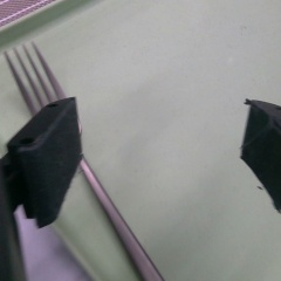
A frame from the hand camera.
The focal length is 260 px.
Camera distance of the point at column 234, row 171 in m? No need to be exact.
0.18m
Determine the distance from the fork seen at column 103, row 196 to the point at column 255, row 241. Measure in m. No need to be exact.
0.10m
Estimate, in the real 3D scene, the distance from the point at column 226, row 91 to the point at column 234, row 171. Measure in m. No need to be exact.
0.06m
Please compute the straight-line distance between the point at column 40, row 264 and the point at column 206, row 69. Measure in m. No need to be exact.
0.17m
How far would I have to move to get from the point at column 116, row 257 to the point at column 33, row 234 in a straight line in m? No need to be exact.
0.05m
